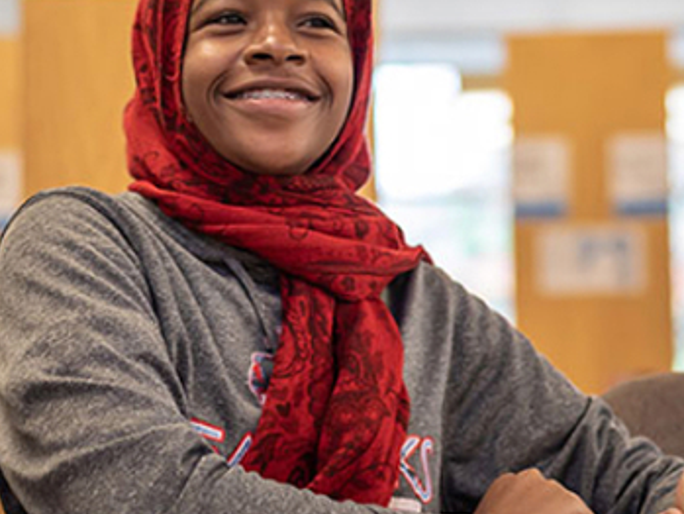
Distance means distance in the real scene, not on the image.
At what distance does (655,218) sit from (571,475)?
13.5ft

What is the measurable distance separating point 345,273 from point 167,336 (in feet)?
0.79

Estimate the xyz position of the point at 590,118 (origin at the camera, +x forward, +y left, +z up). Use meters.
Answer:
(5.59, -1.08, 0.60)

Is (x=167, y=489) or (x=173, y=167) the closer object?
(x=167, y=489)

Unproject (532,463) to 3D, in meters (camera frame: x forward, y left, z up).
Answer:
(1.62, -0.24, -0.26)

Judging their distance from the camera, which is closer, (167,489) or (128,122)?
(167,489)

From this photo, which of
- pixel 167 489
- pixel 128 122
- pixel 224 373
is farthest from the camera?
pixel 128 122

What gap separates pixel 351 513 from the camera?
3.88ft

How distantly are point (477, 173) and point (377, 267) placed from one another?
8.23 m

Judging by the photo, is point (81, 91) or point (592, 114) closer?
point (81, 91)

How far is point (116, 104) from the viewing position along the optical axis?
8.06ft

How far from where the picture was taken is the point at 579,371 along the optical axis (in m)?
5.58

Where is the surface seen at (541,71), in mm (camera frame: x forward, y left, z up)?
(5604, -873, 809)

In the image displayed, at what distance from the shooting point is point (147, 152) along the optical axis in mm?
1596

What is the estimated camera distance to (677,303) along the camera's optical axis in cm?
965

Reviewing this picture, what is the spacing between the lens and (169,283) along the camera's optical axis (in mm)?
1407

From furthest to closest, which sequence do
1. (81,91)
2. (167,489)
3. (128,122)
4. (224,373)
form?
(81,91) → (128,122) → (224,373) → (167,489)

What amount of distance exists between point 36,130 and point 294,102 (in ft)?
3.46

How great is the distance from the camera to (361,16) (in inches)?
65.4

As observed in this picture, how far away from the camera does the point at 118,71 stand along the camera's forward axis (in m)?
2.46

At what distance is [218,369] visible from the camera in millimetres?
1395

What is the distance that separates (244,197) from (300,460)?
34 cm

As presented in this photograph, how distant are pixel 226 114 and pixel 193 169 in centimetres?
8
